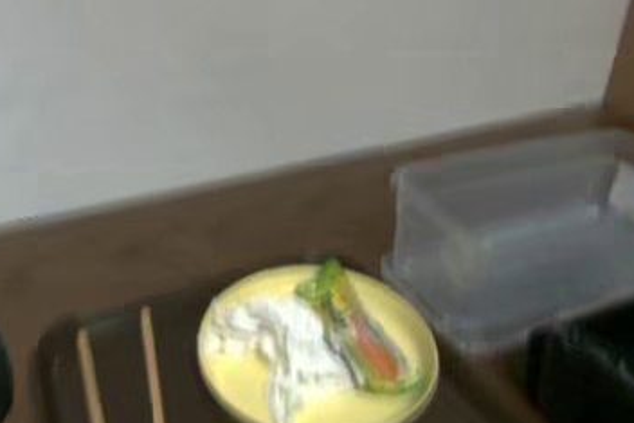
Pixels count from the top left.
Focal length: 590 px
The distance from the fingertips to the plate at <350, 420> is 14 in.
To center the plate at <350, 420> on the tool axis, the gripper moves 2 in to the right and 11 in down.
